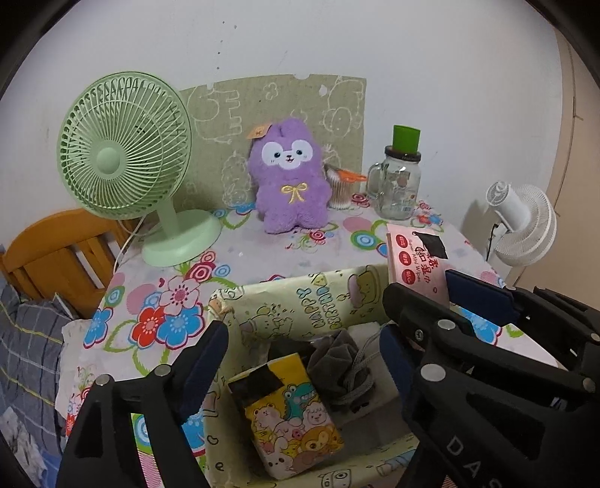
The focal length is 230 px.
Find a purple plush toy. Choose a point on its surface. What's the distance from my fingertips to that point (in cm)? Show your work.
Where the fingertips would meet: at (302, 322), depth ~ 13.1 cm
Purple plush toy: at (284, 163), depth ~ 36.7 cm
Forward = object depth - fingertip depth = 36.7 - 13.1 = 23.6 cm
Right of the fingertips ~ -3.1 cm
Down from the fingertips ~ -20.3 cm
Total distance = sqrt(forward**2 + right**2 + down**2) = sqrt(23.6**2 + (-3.1)**2 + (-20.3)**2) = 31.3 cm
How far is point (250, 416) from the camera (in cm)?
11.0
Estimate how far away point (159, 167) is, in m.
0.230
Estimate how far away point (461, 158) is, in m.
0.511
